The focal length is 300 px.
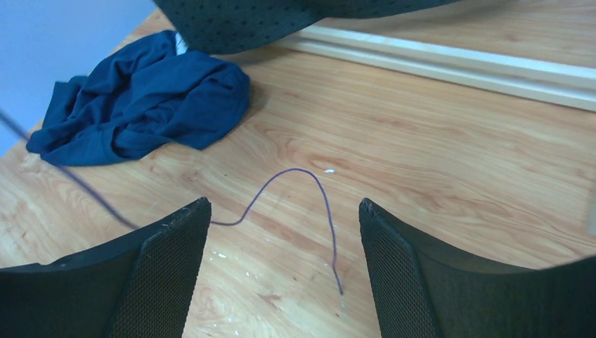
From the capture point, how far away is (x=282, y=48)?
492mm

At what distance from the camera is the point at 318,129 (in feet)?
1.271

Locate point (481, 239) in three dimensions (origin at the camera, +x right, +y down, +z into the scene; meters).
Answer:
(0.170, 0.065, 0.273)

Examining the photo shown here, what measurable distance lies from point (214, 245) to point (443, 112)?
1.002 ft

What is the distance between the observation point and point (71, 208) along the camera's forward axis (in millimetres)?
435

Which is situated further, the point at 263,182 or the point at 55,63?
the point at 55,63

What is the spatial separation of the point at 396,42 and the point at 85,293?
0.390 metres

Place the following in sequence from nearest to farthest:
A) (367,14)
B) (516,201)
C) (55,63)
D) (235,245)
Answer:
(516,201) < (235,245) < (367,14) < (55,63)

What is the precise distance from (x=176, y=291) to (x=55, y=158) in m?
0.504

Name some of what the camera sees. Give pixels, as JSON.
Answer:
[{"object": "cable", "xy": [303, 170]}]

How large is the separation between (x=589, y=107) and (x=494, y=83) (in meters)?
0.087

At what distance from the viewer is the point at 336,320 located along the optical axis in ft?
0.888

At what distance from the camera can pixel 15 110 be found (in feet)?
1.942

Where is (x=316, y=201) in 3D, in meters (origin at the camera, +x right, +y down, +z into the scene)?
(0.024, 0.038, 0.337)

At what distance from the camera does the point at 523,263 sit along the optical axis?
0.254 metres

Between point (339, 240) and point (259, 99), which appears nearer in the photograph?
point (339, 240)

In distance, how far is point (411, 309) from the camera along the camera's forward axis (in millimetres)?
83

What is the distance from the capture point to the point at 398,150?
1.121ft
